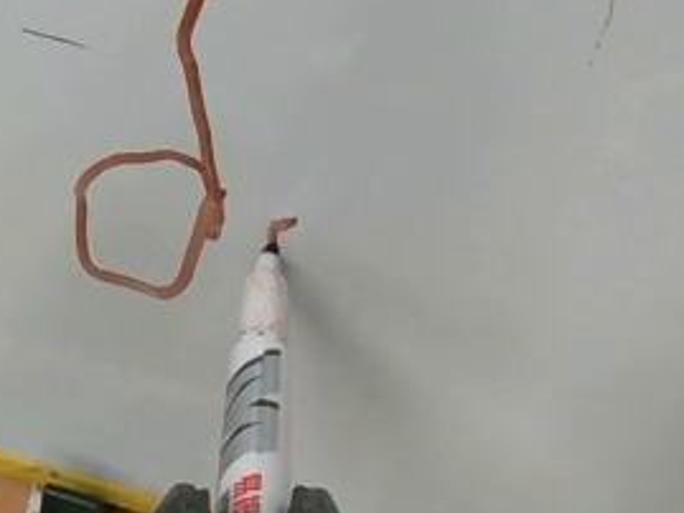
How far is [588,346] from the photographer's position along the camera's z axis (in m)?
0.202

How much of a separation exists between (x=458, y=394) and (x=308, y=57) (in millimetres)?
72

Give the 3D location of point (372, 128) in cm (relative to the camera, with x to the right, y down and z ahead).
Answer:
(0.5, -2.1, 18.6)

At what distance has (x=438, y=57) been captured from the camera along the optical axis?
17.9 cm

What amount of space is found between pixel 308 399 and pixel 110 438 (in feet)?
0.151

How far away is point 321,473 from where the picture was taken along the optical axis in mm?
228

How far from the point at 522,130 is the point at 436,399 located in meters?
0.058

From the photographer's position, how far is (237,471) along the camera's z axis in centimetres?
14.4

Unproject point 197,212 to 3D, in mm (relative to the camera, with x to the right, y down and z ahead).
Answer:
(-26, -8, 200)

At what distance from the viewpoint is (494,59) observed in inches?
7.01

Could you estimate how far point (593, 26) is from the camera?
6.82 inches

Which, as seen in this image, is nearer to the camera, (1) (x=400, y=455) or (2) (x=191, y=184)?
(2) (x=191, y=184)

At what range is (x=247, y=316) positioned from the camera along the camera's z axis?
18.1cm

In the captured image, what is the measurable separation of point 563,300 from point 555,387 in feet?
0.063

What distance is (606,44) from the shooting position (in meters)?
0.174

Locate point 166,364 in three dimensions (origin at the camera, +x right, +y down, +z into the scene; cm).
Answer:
(-3.5, 2.2, 21.9)

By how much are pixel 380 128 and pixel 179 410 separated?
7.7cm

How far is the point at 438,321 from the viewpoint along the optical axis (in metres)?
0.204

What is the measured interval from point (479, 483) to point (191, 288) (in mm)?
71
